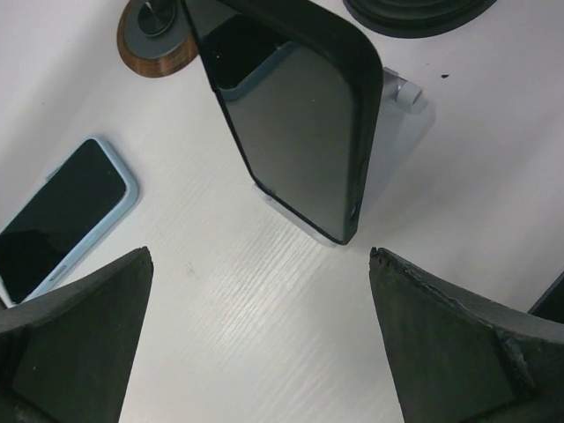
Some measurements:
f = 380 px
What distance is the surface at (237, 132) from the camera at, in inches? 7.5 inches
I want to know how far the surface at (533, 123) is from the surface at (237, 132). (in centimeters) 17.0 centimeters
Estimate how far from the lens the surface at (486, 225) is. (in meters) 0.222 meters
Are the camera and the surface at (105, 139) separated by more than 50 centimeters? no
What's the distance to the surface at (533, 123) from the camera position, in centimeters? 22.4 centimeters
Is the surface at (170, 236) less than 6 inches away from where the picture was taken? no
